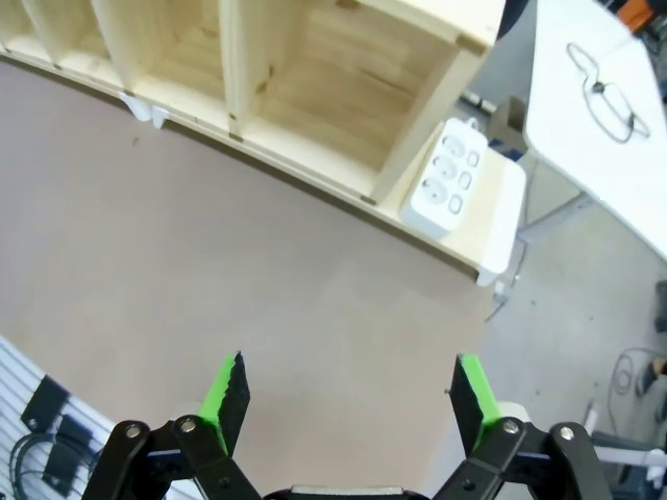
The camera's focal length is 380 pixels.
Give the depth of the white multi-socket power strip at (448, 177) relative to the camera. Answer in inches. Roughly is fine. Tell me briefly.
The depth of the white multi-socket power strip at (448, 177) is 18 inches.
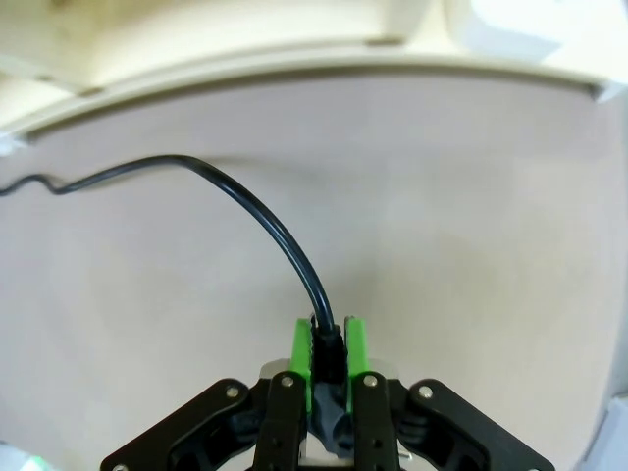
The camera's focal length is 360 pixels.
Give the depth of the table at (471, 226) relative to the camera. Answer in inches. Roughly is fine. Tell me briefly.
The depth of the table at (471, 226) is 10 inches.
